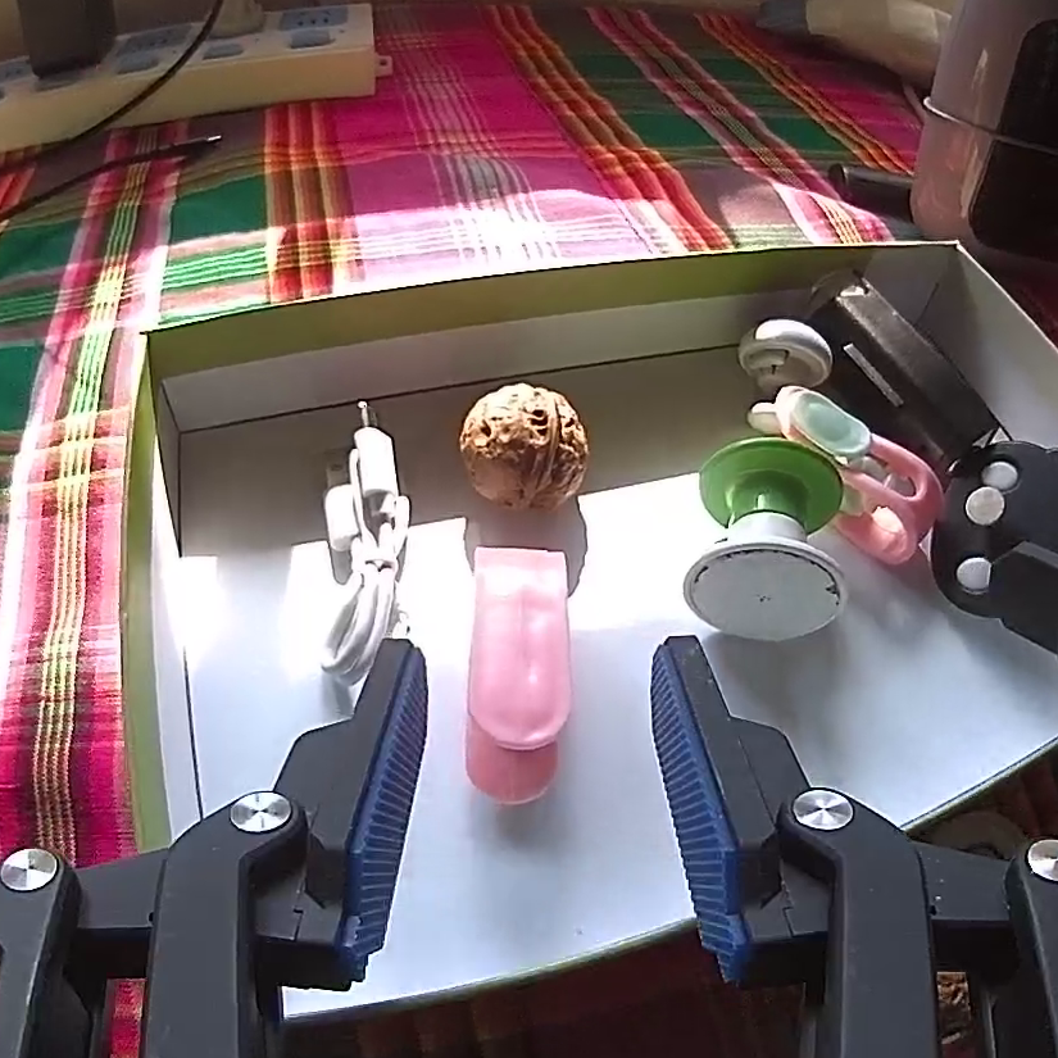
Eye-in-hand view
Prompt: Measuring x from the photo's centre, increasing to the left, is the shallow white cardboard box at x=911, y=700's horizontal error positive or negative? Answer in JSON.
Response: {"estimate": "negative"}

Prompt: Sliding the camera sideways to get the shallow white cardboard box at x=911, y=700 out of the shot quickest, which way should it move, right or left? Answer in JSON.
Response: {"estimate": "left"}

